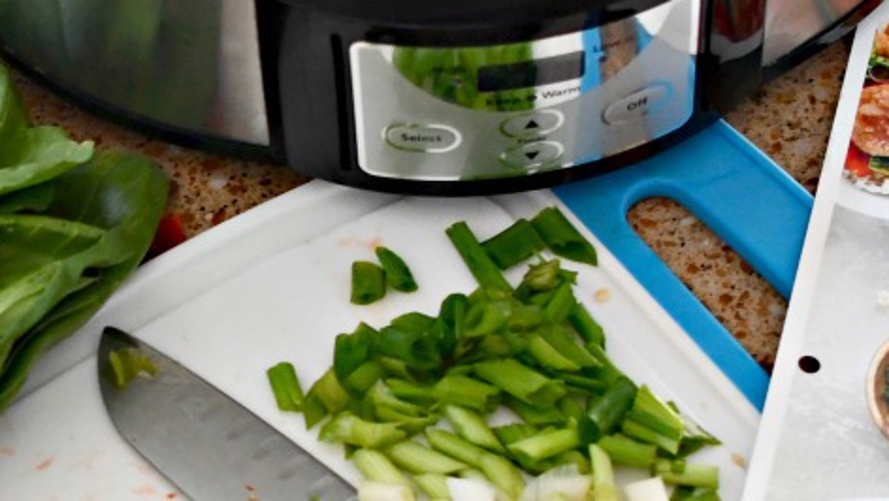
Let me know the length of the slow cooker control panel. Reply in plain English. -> The longest side of the slow cooker control panel is approximately 110 mm.
